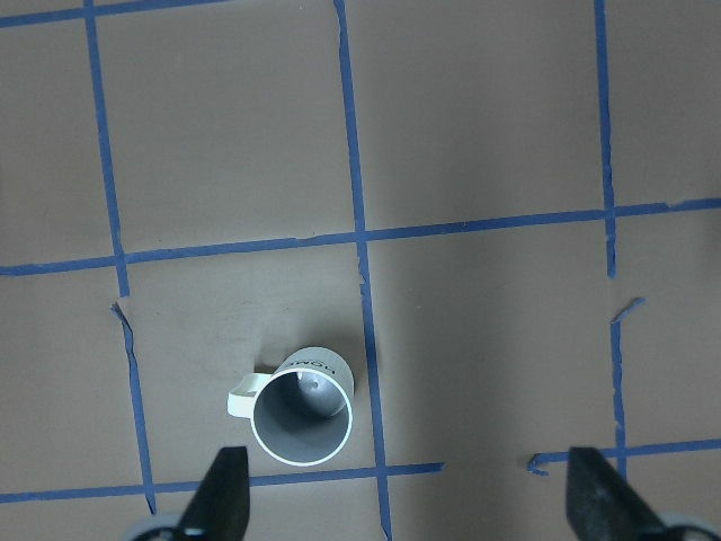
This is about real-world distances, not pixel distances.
[INFO] dist point (x=274, y=280) to point (x=314, y=126): 154 mm.
[INFO] dist point (x=135, y=139) to point (x=390, y=118): 248 mm.
[INFO] dist point (x=516, y=401) to point (x=96, y=153): 480 mm.
[INFO] point (x=372, y=388) z distance from camera: 523 mm.
